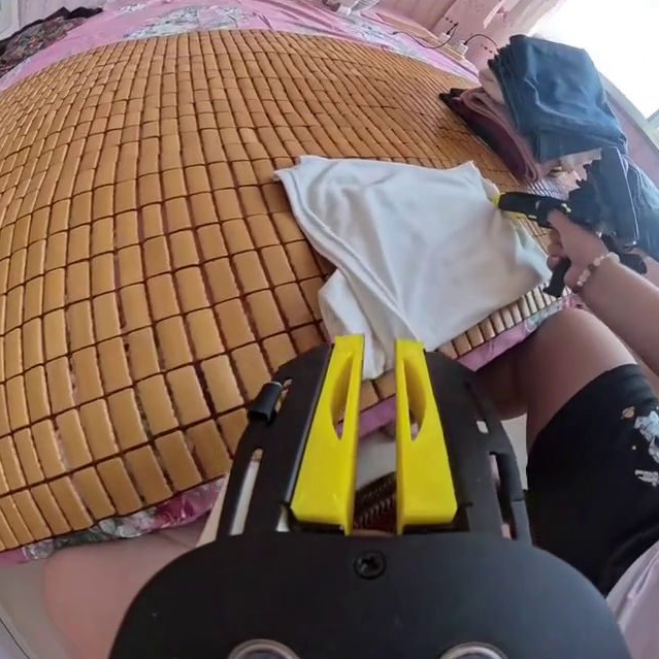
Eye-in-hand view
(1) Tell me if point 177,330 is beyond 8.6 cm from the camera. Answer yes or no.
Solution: Yes
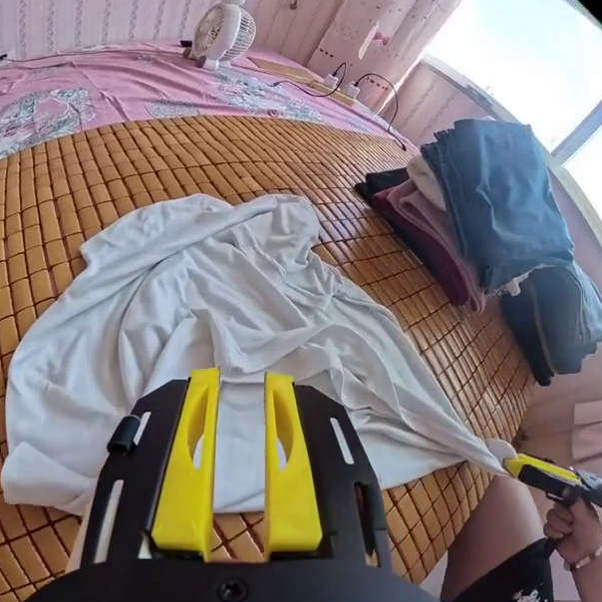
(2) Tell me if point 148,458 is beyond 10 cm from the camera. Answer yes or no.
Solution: No
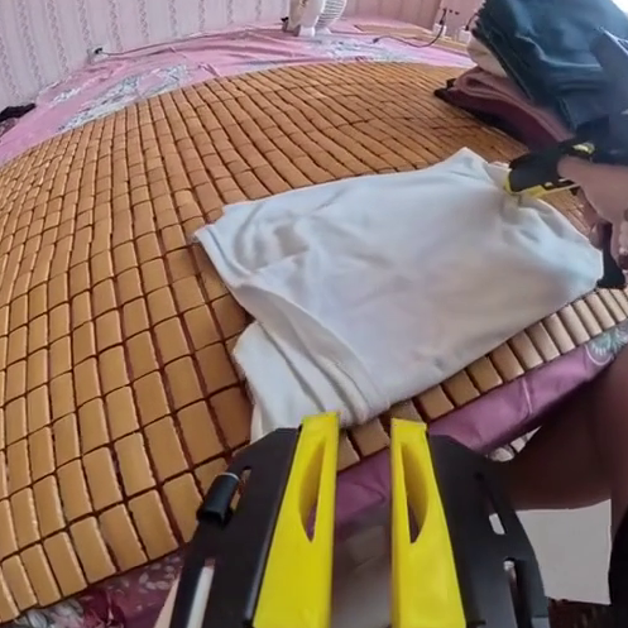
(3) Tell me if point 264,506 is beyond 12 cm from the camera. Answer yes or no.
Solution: No
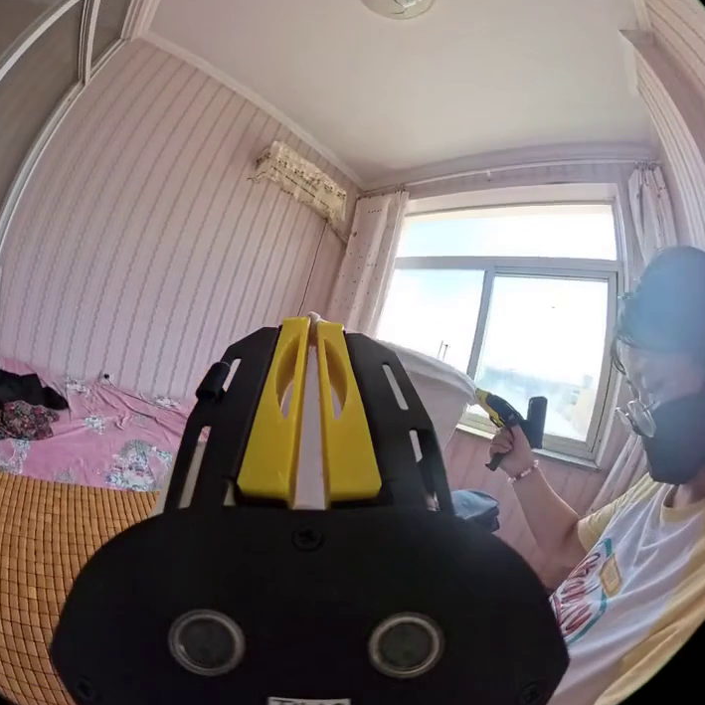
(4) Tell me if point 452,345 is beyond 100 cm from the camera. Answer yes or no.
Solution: Yes
